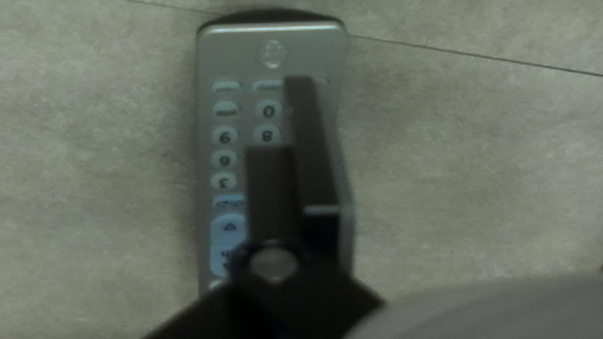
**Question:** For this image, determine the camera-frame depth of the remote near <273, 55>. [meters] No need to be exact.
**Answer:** 0.27 m

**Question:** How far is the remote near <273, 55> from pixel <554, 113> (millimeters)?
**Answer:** 133 mm

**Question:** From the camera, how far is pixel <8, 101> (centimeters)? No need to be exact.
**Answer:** 30 cm

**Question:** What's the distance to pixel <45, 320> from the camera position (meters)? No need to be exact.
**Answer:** 0.39 m

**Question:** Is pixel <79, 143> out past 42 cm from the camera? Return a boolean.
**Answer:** false

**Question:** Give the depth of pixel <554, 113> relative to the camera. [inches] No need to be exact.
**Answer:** 13 in

